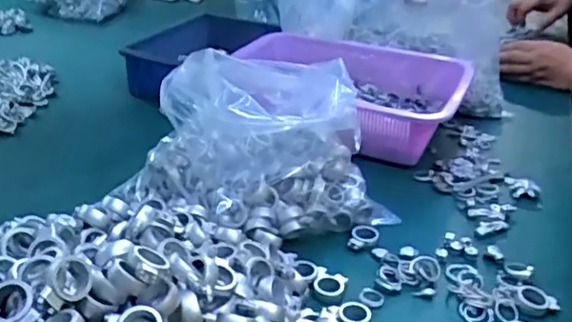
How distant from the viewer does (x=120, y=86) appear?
0.885 meters

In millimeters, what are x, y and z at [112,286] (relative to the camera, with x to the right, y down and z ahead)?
(-104, 75, 359)

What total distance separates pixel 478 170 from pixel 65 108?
21.64 inches

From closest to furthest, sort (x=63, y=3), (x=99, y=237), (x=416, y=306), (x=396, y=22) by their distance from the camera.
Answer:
(x=99, y=237) < (x=416, y=306) < (x=396, y=22) < (x=63, y=3)

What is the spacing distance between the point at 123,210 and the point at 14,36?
72.4 centimetres

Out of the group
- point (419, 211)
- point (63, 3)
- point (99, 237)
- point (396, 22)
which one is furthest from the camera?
point (63, 3)

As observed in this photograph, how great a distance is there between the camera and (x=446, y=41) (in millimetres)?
879

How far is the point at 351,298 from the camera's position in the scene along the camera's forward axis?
0.510 metres

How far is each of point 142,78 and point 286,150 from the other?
13.46 inches

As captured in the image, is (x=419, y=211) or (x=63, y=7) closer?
(x=419, y=211)

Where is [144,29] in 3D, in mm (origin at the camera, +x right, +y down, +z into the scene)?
(-264, -247, 1116)

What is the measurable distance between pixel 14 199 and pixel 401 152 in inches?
17.50

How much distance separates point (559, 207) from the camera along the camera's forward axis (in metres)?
0.629

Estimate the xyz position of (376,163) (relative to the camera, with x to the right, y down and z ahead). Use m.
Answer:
(0.103, 0.003, 0.700)

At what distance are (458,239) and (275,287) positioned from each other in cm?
21.7

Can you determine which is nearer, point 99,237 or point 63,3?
point 99,237

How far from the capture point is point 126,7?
1209 mm

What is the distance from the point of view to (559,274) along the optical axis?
0.529m

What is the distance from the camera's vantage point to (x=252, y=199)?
55.6 centimetres

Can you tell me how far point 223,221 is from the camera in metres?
0.557

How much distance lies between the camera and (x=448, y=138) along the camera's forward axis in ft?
2.487

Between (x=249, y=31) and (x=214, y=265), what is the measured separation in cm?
62.0

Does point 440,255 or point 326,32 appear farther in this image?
point 326,32
